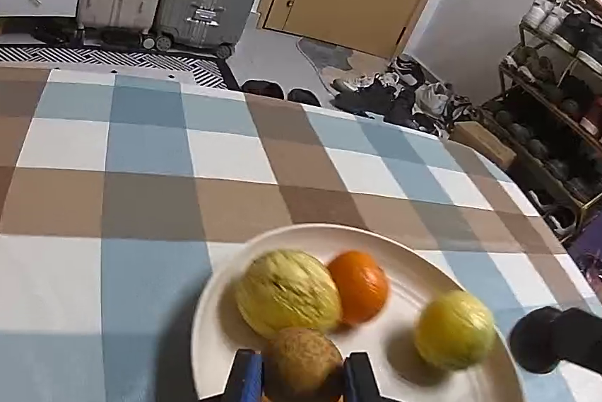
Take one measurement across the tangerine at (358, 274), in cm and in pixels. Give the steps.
Real span ≈ 4.0 cm
Opposite edges: (352, 249), (369, 320)
Apparent span = √((369 - 352)² + (320 - 249)²) = 73 px
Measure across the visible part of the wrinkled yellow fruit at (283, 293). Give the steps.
Real span ≈ 5.1 cm
Opposite edges: (232, 299), (337, 288)
Apparent span = √((337 - 232)² + (299 - 288)²) = 106 px
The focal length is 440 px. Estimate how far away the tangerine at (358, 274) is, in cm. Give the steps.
Distance = focal length × real span / apparent span = 440 × 4.0 / 73 = 24.1 cm
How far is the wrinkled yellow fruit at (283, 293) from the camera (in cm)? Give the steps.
Distance = focal length × real span / apparent span = 440 × 5.1 / 106 = 21.2 cm
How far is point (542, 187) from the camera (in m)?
1.531
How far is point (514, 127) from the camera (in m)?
1.566
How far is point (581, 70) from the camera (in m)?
1.388
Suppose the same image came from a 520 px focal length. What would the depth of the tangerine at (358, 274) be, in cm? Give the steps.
Distance = focal length × real span / apparent span = 520 × 4.0 / 73 = 28.5 cm
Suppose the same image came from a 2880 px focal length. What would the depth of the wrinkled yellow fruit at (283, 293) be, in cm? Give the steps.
Distance = focal length × real span / apparent span = 2880 × 5.1 / 106 = 138.6 cm
